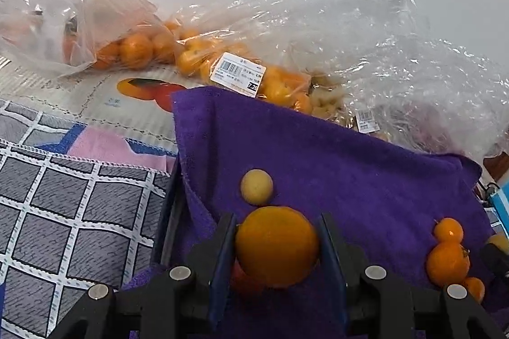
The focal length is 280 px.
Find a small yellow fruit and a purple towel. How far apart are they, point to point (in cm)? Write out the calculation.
Small yellow fruit: pixel (257, 185), depth: about 18.9 cm
Purple towel: pixel (349, 171), depth: about 27.1 cm
Gap in the image plane: about 8.7 cm
Depth gap = 27.1 - 18.9 = 8.2 cm
Straight-line distance = sqrt(gap in the image plane^2 + depth gap^2) = sqrt(8.7^2 + 8.2^2) = 12.0 cm
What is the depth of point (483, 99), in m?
0.238
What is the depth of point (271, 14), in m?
0.280
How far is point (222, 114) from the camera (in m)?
0.227
